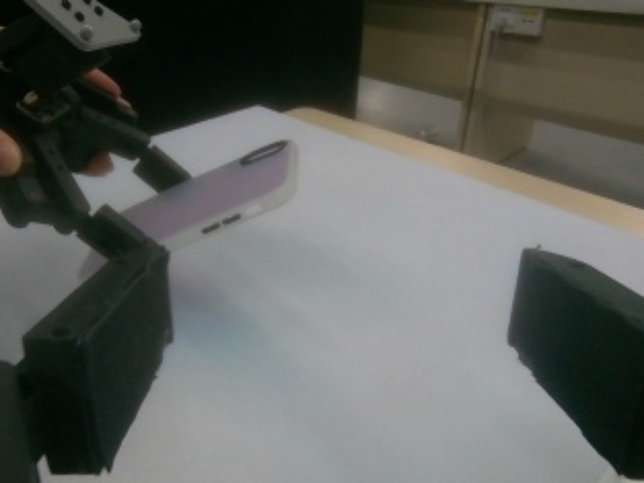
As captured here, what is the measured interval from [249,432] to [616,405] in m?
0.189

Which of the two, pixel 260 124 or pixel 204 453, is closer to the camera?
pixel 204 453

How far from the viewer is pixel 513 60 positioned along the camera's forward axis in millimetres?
1575

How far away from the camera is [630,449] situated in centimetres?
7.2

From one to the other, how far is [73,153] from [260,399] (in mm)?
191

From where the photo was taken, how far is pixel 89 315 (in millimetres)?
66

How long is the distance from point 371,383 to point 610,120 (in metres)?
1.558

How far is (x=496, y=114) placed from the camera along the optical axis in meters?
1.790

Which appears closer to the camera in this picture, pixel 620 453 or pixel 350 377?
pixel 620 453

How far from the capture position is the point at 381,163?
0.512m

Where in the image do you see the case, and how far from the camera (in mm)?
(217, 206), 241 mm

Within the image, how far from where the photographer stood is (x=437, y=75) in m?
1.796

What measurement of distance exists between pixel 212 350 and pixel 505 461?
170mm

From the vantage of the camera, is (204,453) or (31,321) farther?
(31,321)

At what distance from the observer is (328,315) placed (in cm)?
30.3

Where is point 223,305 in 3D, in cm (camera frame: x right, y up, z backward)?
(-7.0, -4.5, -31.1)

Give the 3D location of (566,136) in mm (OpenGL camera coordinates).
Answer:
(1229, 528, -2302)

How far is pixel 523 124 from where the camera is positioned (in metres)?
2.059
